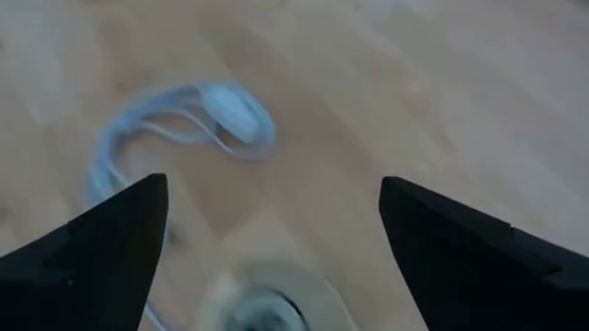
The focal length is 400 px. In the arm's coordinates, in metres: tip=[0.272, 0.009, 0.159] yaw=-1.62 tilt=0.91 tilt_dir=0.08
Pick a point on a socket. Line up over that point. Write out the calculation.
Socket: at (264, 304)
Going straight down, the gripper lands at: (298, 282)
Offset right in the picture ≈ -0.022 m
Offset up in the picture ≈ -0.013 m
Picture right, in the arm's axes = (cos(yaw), sin(yaw)) = (cos(-1.62), sin(-1.62)) = (-0.049, -0.999)
Picture up, in the arm's axes = (-sin(yaw), cos(yaw)) = (0.999, -0.049)
Move = offset right · picture right + offset up · picture up = -0.022 · (-0.049, -0.999) + (-0.013) · (0.999, -0.049) = (-0.012, 0.023) m
New position = tip + move = (0.272, 0.009) + (-0.012, 0.023) = (0.260, 0.032) m
Length of the move = √((-0.012)² + 0.023²) = 0.026 m
Lined up to begin with (within 0.02 m)? 0.026 ≥ 0.02, so no
